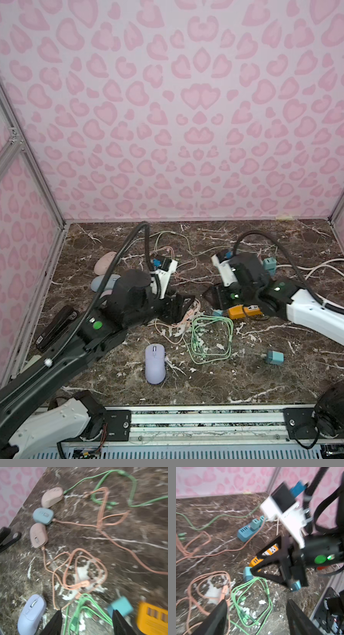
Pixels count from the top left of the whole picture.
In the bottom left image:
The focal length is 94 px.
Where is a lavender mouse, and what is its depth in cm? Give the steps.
Pixel: (32, 614)
Opposite edges: (21, 611), (40, 619)
Size in pixels = sqrt((40 - 21)^2 + (619 - 611)^2) = 21 px
Physical size: about 5.7 cm
Depth = focal length * physical size / size in pixels = 94 * 5.7 / 21 = 25.5 cm
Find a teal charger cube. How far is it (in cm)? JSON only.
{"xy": [120, 606], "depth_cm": 18.6}
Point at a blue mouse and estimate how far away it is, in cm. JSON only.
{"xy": [43, 515], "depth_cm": 37.1}
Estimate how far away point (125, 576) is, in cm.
23.6
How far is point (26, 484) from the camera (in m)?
0.55
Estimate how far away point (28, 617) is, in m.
0.25
